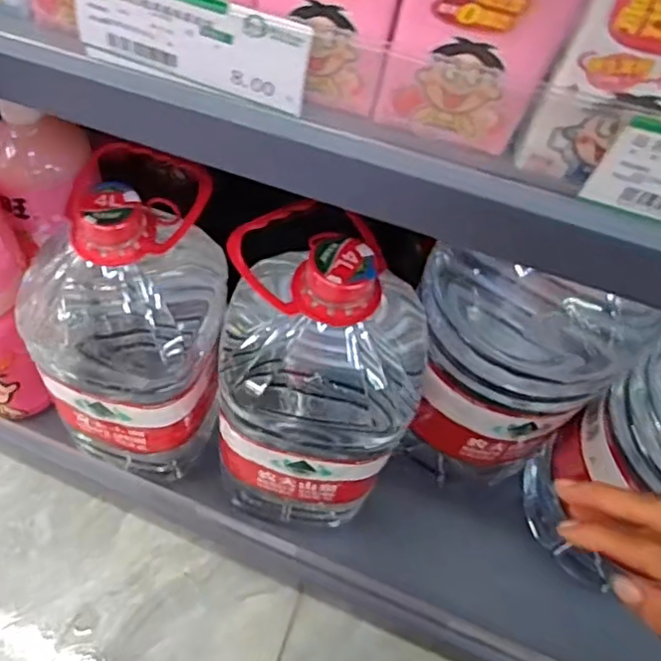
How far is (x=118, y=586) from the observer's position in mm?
652

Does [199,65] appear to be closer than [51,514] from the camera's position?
Yes

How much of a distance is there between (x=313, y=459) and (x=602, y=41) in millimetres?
315

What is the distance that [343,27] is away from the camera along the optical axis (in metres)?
0.224

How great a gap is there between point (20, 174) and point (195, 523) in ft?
1.143

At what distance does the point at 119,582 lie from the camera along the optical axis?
655 mm

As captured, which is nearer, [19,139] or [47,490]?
[19,139]

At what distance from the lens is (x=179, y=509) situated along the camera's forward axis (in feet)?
1.903

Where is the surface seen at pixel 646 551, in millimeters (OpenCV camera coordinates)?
(140, 102, 323)

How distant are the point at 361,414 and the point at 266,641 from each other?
1.194 ft

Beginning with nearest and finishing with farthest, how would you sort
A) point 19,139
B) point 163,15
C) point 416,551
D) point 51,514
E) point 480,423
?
point 163,15
point 19,139
point 480,423
point 416,551
point 51,514

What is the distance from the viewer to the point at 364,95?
0.243 meters

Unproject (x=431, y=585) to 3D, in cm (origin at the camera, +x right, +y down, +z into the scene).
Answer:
(8.4, 23.2, 60.2)

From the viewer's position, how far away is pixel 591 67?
21.0 centimetres

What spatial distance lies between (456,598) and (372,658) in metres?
0.126

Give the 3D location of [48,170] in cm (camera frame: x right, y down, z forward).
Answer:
(-21.7, -12.2, 45.1)

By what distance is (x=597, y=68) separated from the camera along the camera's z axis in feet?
0.690

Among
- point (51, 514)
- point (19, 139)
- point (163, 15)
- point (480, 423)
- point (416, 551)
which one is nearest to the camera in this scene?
point (163, 15)

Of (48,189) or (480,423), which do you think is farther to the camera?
(480,423)

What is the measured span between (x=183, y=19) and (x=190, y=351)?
25.6 centimetres

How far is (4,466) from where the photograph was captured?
2.272ft

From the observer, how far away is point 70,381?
1.392ft

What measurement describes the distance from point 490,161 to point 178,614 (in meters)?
0.589
